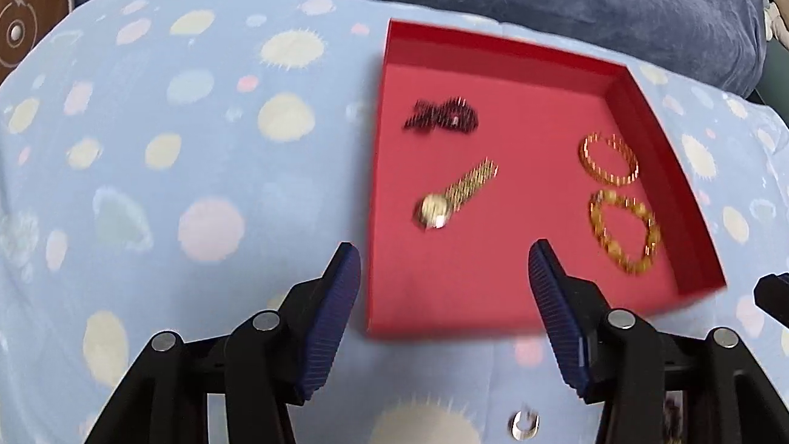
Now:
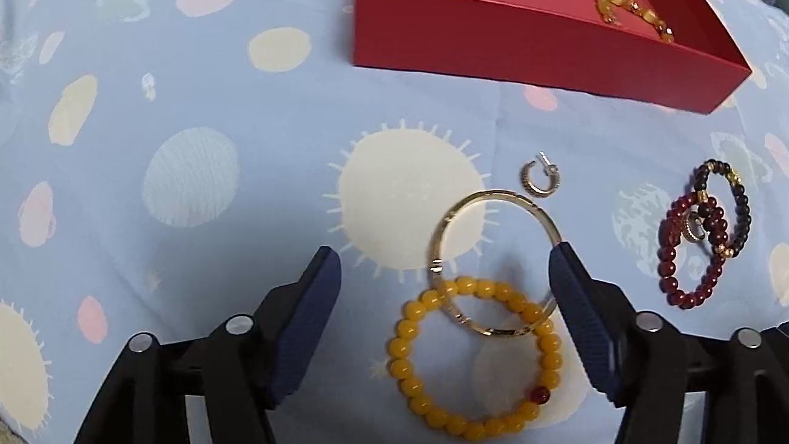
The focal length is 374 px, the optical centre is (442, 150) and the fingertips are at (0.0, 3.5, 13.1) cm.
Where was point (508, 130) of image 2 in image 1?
[500, 387]
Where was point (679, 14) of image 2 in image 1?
[667, 208]
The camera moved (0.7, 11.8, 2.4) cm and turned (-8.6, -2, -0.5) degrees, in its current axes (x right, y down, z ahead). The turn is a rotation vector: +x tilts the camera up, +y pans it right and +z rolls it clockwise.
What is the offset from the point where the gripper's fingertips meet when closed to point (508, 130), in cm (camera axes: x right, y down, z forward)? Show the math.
In image 1: (500, 387)
Lens distortion: too large to triangulate
Depth ≈ 17.5 cm
Right of the camera = (x − centre x) × depth / focal length = (508 − 442) × 17.5 / 374 = 3.1 cm
Down from the camera = (y − centre y) × depth / focal length = (130 − 150) × 17.5 / 374 = -0.9 cm
Offset = (right, down, depth) − fingertips = (3.1, -0.9, 17.5) − (0.0, 3.5, 13.1) = (3.1, -4.4, 4.4) cm
Between the fingers? no
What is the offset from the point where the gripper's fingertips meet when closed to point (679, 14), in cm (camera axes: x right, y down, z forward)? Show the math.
In image 1: (667, 208)
Lens distortion: too large to triangulate
Depth ≈ 24.3 cm
Right of the camera ≈ 19.1 cm
Down from the camera ≈ -10.9 cm
Offset = (right, down, depth) − fingertips = (19.1, -10.9, 24.3) − (0.0, 3.5, 13.1) = (19.1, -14.4, 11.2) cm
Between the fingers? no
